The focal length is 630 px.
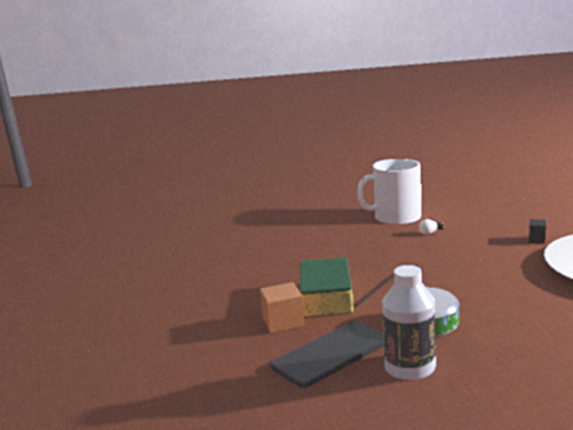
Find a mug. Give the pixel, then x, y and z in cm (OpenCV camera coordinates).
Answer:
[394, 190], at (20.4, -4.5, 117.8)

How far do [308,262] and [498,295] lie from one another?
0.29m

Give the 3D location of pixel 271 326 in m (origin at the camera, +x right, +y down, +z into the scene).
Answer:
(-0.019, 0.148, 0.839)

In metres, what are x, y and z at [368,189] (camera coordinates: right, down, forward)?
(0.187, -0.057, 1.426)

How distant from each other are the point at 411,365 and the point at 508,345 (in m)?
0.14

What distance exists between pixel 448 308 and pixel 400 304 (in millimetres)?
130

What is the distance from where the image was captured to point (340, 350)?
76.8cm

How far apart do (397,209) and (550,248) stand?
0.31m

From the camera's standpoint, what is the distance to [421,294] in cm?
68.7

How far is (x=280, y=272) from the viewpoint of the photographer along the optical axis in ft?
3.38

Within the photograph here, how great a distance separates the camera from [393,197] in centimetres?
118.3

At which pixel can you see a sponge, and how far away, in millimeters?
[325,287], 867 millimeters

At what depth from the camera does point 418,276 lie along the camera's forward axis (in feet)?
2.24

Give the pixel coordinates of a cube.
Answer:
[282,307]

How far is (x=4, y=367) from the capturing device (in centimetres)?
83.5

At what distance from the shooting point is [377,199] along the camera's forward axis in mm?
1213

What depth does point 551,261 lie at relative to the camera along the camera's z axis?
0.93 metres
